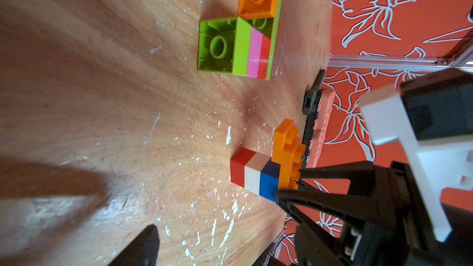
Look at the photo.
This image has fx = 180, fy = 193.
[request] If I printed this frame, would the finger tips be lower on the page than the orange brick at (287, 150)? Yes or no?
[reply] Yes.
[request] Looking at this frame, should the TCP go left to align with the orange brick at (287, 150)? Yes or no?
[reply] No.
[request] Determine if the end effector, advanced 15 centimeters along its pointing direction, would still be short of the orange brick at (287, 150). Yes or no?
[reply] No.
